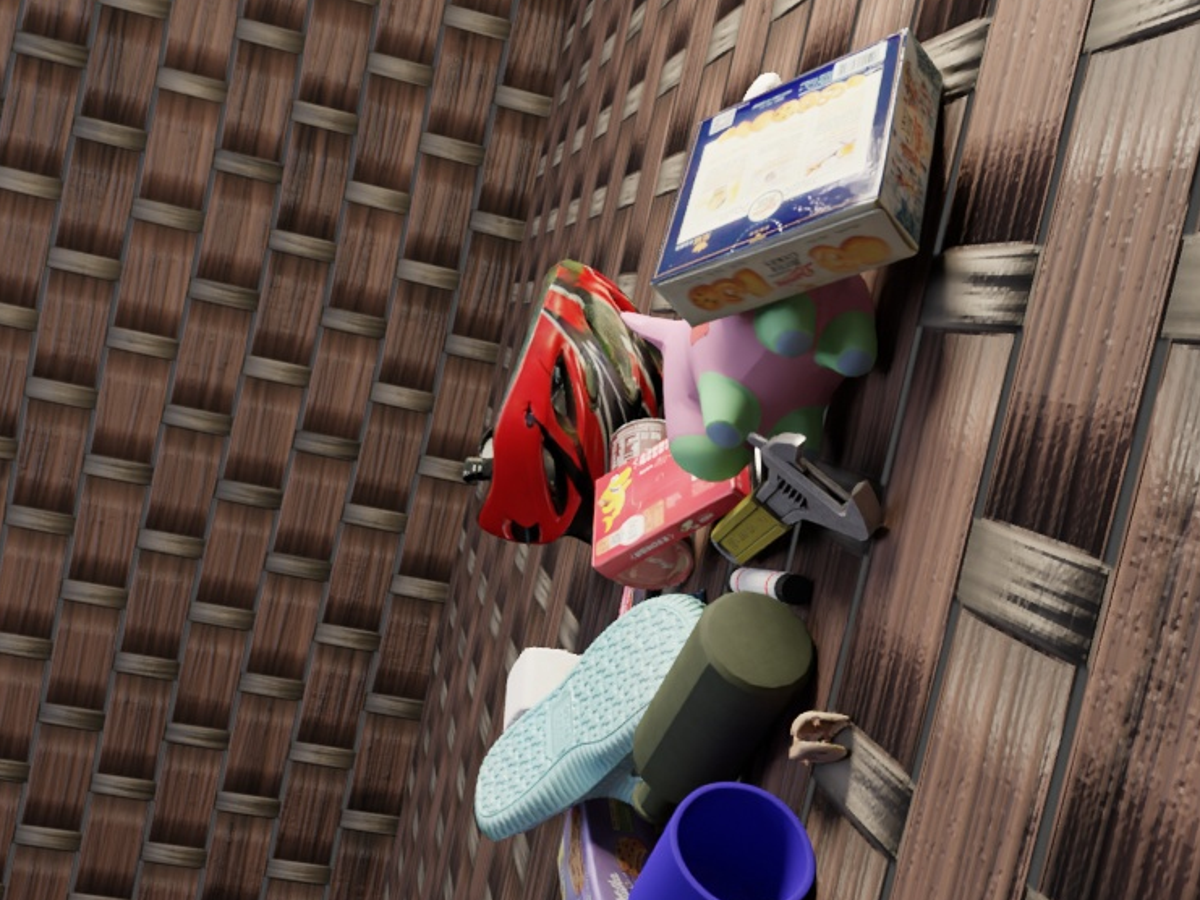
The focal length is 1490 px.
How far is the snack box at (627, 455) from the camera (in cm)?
117.3
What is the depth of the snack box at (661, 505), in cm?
108.1
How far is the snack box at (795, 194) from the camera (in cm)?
81.2
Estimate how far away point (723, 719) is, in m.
0.87
